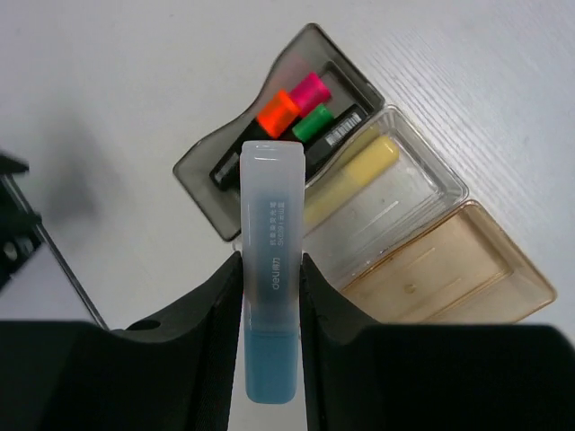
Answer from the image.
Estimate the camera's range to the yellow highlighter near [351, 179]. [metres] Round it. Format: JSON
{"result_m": 0.29}
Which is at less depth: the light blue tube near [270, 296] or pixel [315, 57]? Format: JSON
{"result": "light blue tube near [270, 296]"}
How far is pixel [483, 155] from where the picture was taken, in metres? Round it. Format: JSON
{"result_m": 0.27}
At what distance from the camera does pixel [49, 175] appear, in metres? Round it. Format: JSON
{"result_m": 0.43}
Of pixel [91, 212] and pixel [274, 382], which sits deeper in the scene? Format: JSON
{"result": "pixel [91, 212]"}
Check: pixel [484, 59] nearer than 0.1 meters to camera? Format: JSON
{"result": false}
